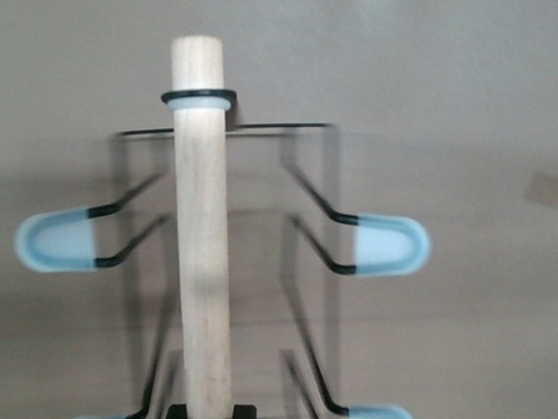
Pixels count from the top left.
Euclidean distance pixel (482,1) to the rod near (199,233) (millimeters) = 314
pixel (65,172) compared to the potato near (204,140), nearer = can't see any potato
pixel (262,286) depth (from camera) (millimeters) = 374
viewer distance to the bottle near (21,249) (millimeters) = bottle not found
